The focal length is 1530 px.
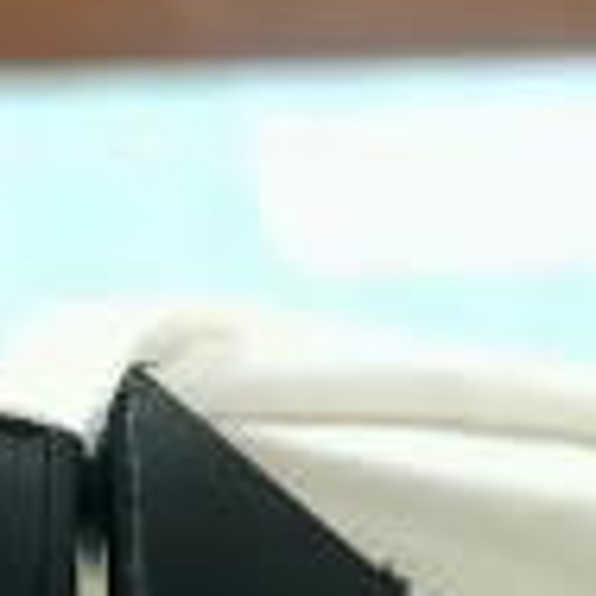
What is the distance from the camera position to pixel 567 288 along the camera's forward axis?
2.400 feet

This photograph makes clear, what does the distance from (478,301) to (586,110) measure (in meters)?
0.147

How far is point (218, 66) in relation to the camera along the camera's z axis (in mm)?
764

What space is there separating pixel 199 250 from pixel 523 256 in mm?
156

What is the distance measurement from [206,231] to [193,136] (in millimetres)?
56

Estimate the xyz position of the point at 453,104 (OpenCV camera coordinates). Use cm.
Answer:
(7.9, -9.9, 78.5)

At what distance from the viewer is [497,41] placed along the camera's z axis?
819 mm

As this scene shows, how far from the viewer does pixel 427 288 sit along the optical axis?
2.338ft

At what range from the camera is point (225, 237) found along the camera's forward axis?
2.307 ft

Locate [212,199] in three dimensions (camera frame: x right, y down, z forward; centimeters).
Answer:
(-4.0, -4.6, 71.4)

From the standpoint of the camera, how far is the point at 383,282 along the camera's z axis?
710 millimetres

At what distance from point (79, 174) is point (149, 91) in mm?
66

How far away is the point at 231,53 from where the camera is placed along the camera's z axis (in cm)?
77.1

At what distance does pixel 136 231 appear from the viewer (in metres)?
0.692

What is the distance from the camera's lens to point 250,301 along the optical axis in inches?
26.96

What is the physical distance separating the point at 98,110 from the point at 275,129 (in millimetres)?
88

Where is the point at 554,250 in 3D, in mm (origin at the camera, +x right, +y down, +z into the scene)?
(121, -23, 746)

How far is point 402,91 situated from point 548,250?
0.363 feet
